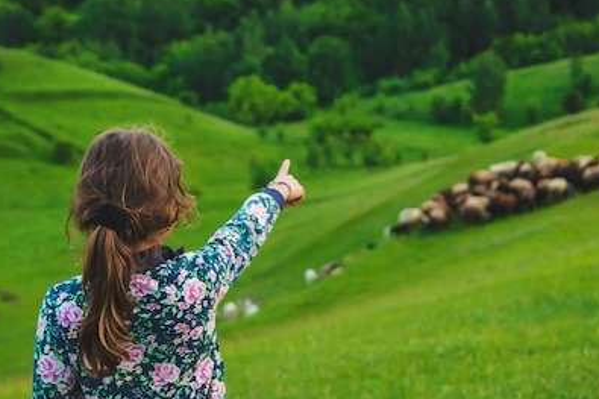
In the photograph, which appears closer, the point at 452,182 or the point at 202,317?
the point at 202,317

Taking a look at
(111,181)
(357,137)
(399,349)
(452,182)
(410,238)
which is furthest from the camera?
(357,137)

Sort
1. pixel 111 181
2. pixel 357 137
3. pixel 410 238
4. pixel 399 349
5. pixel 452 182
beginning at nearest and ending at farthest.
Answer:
pixel 111 181
pixel 399 349
pixel 410 238
pixel 452 182
pixel 357 137

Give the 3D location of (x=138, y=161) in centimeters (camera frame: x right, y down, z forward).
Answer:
(-63, -15, 343)

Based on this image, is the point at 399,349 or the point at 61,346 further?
the point at 399,349

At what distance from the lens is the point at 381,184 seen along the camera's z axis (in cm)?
4478

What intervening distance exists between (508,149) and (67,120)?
49398 millimetres

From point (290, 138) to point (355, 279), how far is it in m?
56.9

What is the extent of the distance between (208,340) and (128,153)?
89cm

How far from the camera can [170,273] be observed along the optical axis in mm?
3477

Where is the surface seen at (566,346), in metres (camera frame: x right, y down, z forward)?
(3.08, 1.70, 9.88)

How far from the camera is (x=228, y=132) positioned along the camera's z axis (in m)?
76.3

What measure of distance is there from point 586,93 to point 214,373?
259 feet

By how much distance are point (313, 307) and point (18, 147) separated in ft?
168

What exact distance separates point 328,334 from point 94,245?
11307mm

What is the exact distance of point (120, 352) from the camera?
11.1 ft

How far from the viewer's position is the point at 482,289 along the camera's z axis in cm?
1581

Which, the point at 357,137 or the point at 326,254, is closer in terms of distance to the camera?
the point at 326,254

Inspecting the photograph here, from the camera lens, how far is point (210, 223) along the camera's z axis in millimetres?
45569

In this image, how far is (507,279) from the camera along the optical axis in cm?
1630

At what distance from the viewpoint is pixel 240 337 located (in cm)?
1889

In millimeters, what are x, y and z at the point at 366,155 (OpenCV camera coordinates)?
(5056, -3324, 65602)

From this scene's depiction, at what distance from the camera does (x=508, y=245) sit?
73.3 feet
